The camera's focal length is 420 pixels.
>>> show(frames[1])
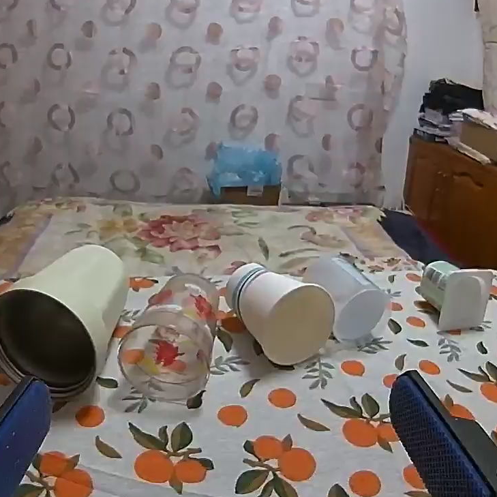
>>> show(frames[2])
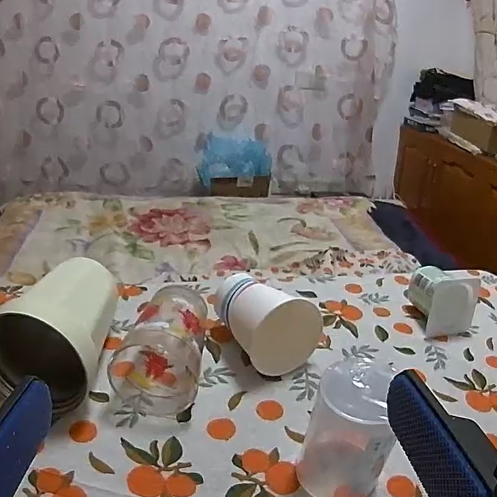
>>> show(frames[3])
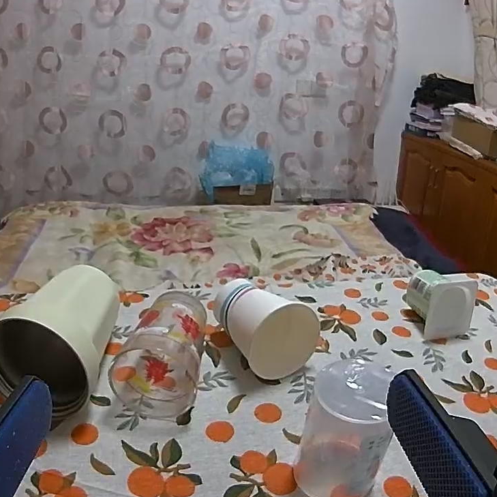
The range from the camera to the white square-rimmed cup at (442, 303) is 379 mm.
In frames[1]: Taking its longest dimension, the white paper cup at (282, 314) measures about 95 mm.
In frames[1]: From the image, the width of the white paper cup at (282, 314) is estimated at 65 mm.
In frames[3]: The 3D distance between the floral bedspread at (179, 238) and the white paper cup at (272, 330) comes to 1003 mm.
